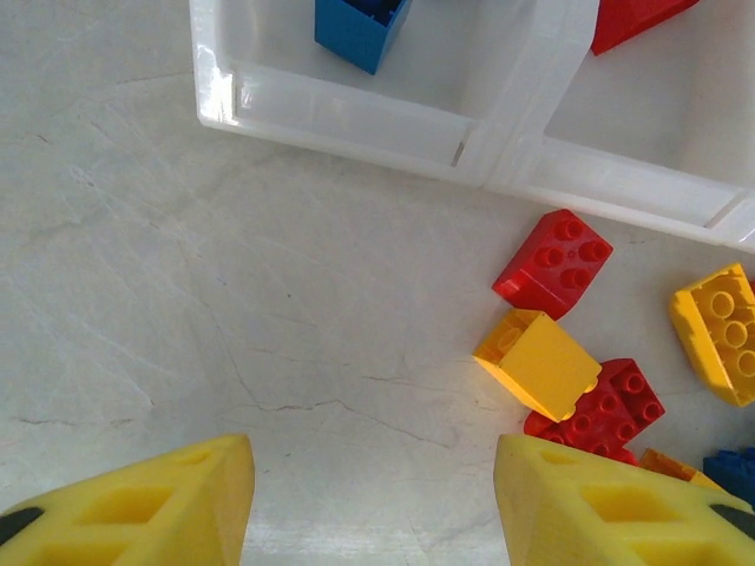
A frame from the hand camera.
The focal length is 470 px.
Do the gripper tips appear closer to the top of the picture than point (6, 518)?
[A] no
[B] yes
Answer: B
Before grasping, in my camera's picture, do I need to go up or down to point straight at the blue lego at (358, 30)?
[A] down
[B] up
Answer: B
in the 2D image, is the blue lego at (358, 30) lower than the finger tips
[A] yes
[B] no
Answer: B
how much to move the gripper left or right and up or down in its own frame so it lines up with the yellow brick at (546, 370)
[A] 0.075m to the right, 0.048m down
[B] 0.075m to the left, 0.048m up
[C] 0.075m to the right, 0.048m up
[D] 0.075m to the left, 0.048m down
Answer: A
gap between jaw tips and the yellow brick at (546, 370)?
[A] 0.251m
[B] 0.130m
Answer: B
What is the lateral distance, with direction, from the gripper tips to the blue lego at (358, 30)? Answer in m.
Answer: 0.006m to the left
